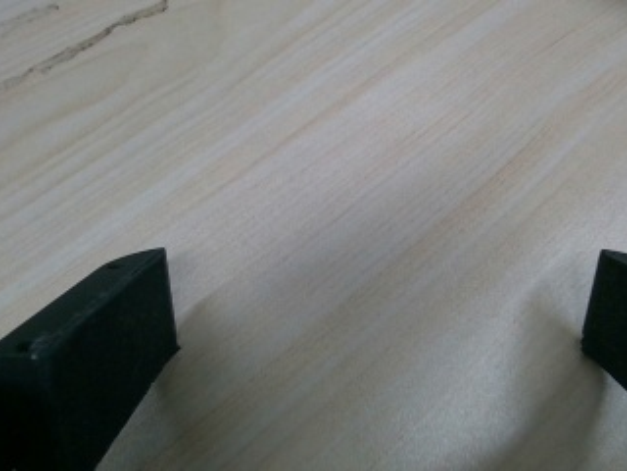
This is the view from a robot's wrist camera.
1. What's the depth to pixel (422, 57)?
5.1 inches
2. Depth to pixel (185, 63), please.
5.3 inches
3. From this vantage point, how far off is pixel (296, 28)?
5.5 inches
